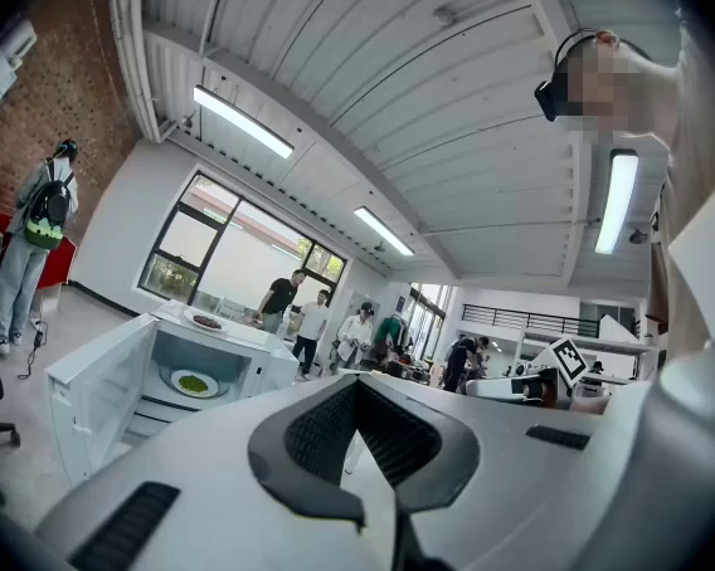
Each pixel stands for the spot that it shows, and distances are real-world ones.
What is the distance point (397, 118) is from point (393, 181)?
0.820 m

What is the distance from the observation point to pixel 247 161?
2490 millimetres

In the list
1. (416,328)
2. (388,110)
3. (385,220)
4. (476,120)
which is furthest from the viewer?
(416,328)

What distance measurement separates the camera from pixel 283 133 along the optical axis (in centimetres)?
181.9

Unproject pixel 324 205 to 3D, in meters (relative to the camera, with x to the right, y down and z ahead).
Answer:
(-0.587, -1.410, 3.174)

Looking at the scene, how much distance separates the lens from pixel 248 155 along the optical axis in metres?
2.340

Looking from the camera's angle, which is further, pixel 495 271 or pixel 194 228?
pixel 495 271

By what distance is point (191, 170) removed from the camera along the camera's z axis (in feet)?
7.353

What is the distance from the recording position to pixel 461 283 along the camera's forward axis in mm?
3648

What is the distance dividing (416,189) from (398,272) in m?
2.904

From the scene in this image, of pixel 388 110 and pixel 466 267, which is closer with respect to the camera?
pixel 388 110

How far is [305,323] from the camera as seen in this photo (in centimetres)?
325.0

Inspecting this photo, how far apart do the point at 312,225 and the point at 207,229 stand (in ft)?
6.420

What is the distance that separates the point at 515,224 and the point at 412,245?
1.847 metres

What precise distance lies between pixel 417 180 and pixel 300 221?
7.852ft

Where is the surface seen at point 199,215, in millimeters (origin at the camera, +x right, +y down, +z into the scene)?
(-2735, -1205, 2623)

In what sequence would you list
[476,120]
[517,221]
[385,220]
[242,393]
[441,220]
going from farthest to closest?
[385,220], [441,220], [517,221], [476,120], [242,393]

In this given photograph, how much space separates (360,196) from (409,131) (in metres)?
1.276

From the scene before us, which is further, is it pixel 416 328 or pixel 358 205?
pixel 416 328

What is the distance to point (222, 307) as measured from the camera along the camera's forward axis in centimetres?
263.4

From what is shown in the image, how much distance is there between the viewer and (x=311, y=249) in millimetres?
4076

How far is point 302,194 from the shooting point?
9.910 feet

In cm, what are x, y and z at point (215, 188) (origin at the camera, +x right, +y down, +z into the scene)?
(-256.7, -176.7, 275.1)
